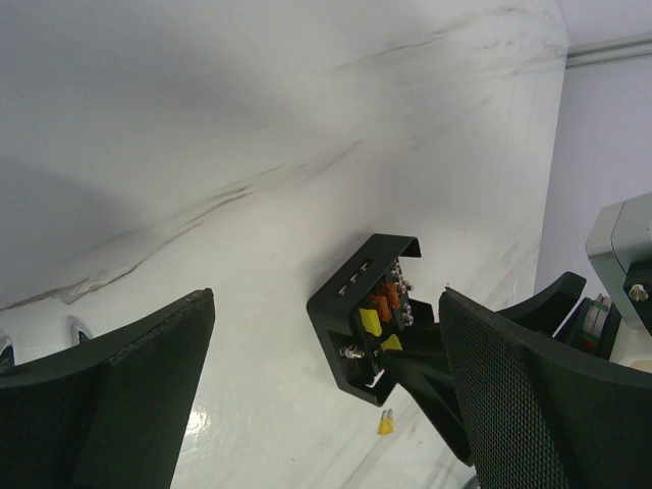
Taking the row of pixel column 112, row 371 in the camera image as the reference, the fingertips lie above it.
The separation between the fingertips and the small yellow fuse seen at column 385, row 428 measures 24 cm.
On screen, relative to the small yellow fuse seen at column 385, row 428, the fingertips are higher.
